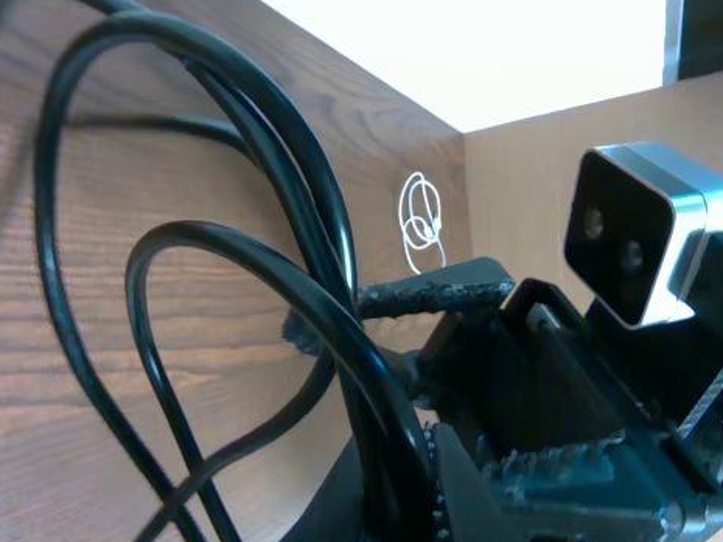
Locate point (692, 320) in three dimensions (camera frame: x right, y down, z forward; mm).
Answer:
(93, 14, 133)

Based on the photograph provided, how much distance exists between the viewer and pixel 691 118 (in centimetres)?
76.3

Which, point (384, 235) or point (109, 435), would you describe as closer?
point (109, 435)

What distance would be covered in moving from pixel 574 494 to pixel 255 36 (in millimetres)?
490

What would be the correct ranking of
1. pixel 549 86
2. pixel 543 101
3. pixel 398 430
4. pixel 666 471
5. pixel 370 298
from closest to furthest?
1. pixel 398 430
2. pixel 666 471
3. pixel 370 298
4. pixel 549 86
5. pixel 543 101

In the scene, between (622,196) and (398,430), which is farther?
(622,196)

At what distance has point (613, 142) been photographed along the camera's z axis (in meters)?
0.829

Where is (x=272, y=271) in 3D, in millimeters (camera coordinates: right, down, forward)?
(-13, 0, 77)

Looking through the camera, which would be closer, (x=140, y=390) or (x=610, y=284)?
(x=610, y=284)

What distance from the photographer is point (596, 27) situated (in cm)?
60.0

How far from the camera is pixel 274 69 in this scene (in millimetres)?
510

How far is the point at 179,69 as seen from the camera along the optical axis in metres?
0.411

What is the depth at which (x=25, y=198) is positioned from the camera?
30.9 cm

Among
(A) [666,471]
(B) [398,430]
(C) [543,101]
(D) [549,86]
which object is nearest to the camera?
(B) [398,430]

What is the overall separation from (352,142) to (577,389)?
1.706 ft

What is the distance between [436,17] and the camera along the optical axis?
1.833ft

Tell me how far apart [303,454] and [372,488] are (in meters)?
0.450

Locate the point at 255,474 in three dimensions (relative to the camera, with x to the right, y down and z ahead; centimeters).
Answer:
(-9.0, 17.5, 44.2)

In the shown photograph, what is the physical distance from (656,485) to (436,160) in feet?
2.542

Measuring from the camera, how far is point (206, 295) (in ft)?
1.359

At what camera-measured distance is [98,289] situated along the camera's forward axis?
34.1 centimetres

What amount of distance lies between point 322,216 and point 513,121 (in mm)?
927

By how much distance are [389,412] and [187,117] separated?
0.396 m
